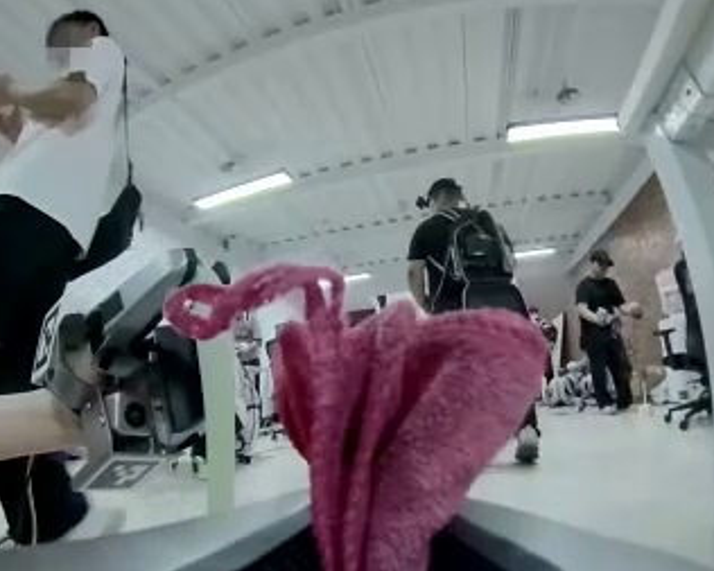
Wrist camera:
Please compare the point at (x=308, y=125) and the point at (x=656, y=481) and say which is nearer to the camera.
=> The point at (x=656, y=481)
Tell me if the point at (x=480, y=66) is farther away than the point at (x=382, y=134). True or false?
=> False
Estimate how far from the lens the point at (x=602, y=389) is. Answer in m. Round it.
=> 2.9 m
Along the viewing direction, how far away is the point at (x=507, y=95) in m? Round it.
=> 2.8 m
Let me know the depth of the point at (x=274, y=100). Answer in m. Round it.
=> 2.9 m
